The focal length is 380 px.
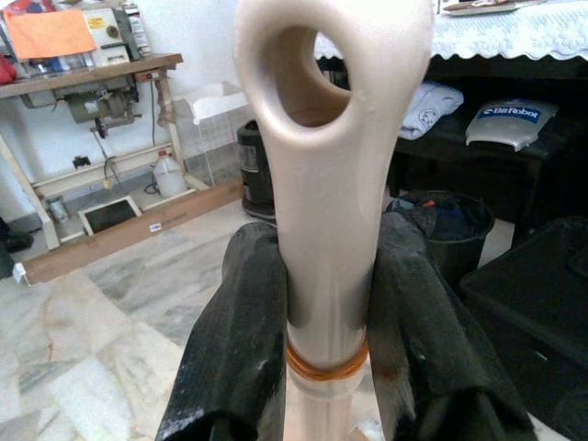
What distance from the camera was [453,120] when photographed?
3.654 feet

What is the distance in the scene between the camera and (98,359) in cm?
112.0

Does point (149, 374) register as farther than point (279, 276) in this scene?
Yes

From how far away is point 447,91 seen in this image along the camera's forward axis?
115.1 centimetres

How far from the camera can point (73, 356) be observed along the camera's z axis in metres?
1.145

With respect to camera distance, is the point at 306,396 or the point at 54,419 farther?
the point at 54,419

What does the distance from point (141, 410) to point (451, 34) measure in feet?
4.246

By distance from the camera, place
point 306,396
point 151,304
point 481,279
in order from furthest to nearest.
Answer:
point 151,304
point 481,279
point 306,396

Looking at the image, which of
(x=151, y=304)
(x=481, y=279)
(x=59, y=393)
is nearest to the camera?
(x=481, y=279)

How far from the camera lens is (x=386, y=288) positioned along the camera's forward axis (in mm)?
75

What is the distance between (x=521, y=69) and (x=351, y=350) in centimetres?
107.2

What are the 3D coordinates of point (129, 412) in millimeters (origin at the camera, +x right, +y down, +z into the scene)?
(-433, 494, 957)

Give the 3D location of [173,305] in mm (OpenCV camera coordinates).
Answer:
(-431, 294, 1294)

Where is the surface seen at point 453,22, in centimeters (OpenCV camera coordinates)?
(42.0, -53.5, 101.0)

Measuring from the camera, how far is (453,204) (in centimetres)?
106.9

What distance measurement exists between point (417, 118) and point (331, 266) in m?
1.132

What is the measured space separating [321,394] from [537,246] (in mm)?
1019

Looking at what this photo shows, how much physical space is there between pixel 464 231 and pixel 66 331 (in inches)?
50.69

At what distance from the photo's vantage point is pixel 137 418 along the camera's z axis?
94.2cm

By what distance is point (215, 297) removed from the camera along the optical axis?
80 mm

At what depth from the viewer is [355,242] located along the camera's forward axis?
2.82 inches

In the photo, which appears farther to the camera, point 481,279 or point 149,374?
point 149,374

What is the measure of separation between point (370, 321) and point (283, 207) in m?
0.035
